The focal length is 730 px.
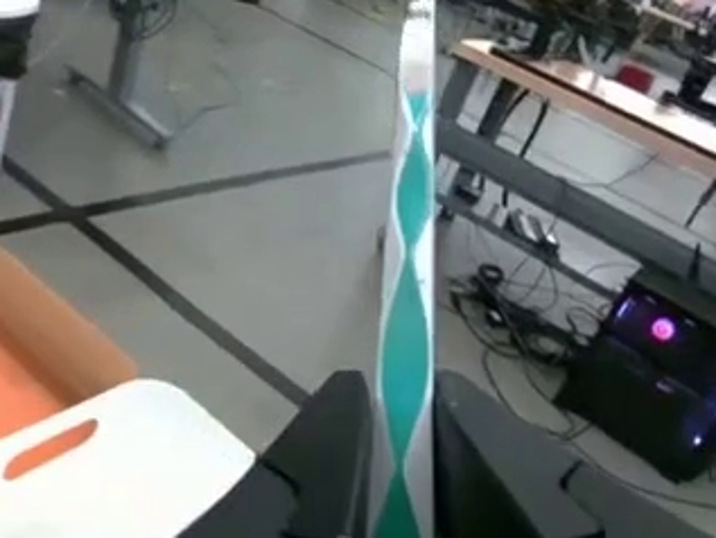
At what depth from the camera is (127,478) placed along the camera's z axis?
39.3cm

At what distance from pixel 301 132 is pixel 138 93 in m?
0.820

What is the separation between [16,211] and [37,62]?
4.522ft

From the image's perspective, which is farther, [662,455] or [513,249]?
[513,249]

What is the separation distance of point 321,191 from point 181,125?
2.292 ft

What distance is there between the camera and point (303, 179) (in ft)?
10.476

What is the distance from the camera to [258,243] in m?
2.586

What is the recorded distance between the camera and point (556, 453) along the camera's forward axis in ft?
0.253

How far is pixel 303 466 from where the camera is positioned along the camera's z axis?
7.3 cm

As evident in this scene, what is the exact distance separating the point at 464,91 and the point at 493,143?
263mm

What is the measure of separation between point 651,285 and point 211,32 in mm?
3311

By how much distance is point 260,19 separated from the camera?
525.8 cm

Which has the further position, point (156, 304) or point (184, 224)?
point (184, 224)

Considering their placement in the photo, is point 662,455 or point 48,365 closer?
point 48,365

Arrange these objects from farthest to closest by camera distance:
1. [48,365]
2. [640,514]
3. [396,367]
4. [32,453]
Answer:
[48,365] → [32,453] → [396,367] → [640,514]

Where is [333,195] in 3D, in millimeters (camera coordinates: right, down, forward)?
(-113, -319, 3173)

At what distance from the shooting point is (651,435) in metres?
2.368

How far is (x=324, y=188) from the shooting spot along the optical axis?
3.203 m

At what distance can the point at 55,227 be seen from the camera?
2.191 metres

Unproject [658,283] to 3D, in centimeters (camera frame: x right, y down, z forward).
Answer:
(94.0, 4.6, 233.3)

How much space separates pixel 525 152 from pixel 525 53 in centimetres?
45.8

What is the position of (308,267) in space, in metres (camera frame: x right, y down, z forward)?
(-0.180, -0.004, 2.575)

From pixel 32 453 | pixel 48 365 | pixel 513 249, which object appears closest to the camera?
pixel 32 453
